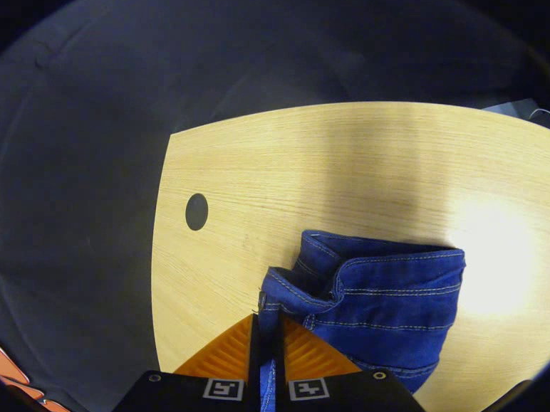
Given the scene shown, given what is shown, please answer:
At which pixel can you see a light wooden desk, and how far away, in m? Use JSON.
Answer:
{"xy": [375, 167], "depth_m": 0.189}

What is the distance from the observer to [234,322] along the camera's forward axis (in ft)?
0.84

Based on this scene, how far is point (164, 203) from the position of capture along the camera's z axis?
392 mm

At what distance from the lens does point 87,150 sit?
267 mm

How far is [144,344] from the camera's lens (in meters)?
0.37

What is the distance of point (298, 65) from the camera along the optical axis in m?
0.44

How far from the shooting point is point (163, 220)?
15.27 inches

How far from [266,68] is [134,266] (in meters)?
0.55

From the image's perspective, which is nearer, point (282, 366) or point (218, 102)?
point (282, 366)

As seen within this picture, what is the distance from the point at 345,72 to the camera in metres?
0.50

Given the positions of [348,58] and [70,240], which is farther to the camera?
[348,58]

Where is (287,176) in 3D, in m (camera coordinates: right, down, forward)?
(0.014, -0.036, 0.242)

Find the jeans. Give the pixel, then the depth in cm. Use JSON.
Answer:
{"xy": [375, 302], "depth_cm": 14.6}

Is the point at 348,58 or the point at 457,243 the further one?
the point at 348,58

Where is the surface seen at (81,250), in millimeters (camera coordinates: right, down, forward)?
(-317, 76, 267)

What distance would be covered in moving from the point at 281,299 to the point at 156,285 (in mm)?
368

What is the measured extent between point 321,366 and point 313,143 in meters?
0.22

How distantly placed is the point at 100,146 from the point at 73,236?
0.576 ft

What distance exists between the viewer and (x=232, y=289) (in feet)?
0.88
